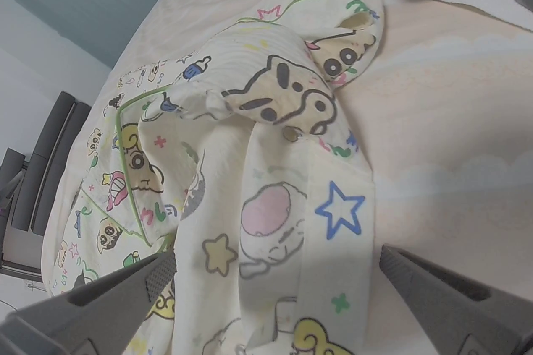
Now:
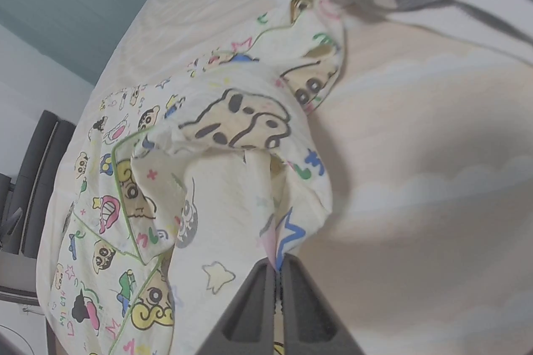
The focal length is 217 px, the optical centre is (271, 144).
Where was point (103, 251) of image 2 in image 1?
[108, 230]
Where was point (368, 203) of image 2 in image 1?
[417, 186]
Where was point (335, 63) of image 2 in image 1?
[373, 33]
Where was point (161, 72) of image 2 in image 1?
[182, 50]
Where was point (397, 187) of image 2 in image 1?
[449, 170]
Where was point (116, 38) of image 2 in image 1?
[137, 23]
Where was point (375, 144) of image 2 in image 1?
[423, 122]
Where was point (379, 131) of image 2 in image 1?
[428, 108]
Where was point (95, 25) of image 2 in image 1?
[116, 10]
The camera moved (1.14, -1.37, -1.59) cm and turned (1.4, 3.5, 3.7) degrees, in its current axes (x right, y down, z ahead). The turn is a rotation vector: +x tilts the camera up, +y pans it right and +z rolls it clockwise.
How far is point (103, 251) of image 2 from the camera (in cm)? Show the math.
Same point in image 1: (108, 230)
Lens distortion: too large to triangulate
Depth ≈ 20.0 cm
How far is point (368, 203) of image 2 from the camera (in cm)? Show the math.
Same point in image 1: (417, 186)
Lens distortion: too large to triangulate
Depth ≈ 10.7 cm
